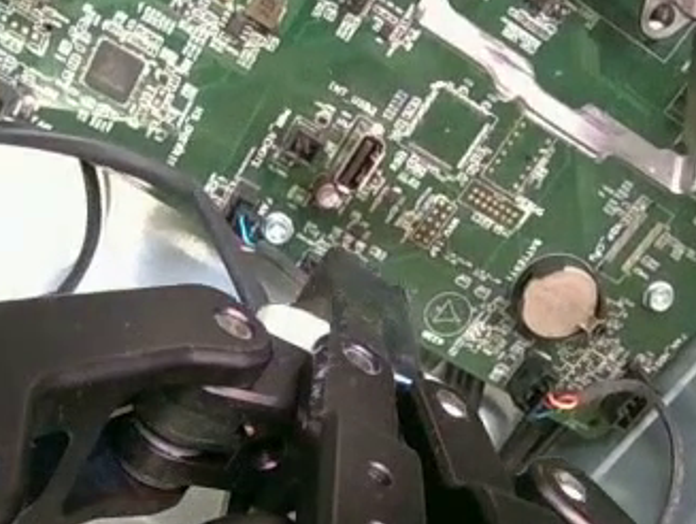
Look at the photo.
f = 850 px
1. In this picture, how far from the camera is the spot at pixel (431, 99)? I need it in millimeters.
Approximately 205 mm.
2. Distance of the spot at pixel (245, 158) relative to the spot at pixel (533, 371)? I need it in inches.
Approximately 3.8 in.
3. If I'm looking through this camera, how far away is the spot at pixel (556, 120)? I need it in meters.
Approximately 0.149 m.
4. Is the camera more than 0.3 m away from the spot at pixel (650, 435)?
Nope.
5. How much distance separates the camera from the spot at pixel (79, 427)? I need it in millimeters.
Approximately 96 mm.
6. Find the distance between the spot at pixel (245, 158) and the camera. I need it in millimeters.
Approximately 207 mm.
